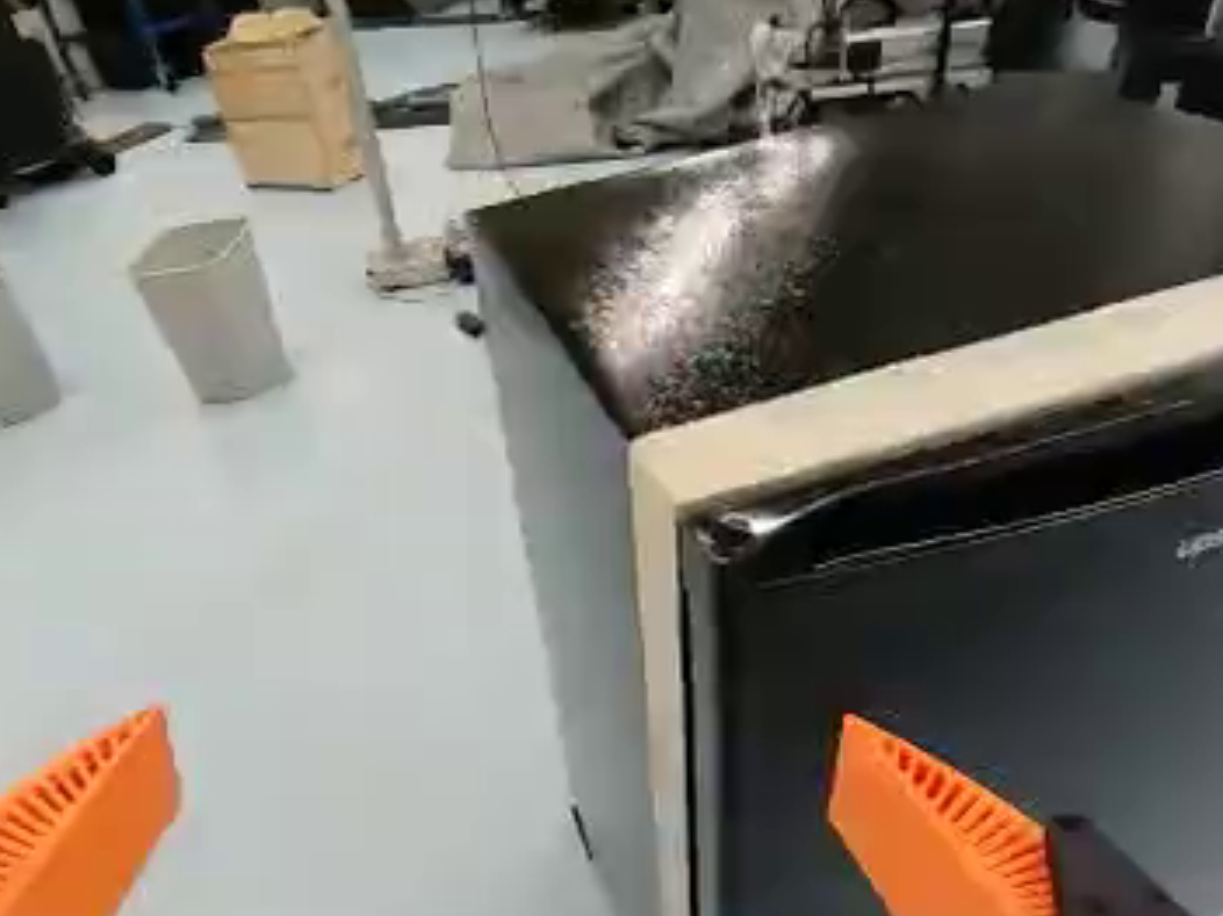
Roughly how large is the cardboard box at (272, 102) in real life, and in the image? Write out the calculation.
True size ≈ 53.9 cm
Opposite edges: (222, 108), (350, 93)
Apparent size = √((350 − 222)² + (108 − 93)²) = 129 px
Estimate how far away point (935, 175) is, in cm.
52.3
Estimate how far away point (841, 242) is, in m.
0.468
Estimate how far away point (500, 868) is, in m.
1.073
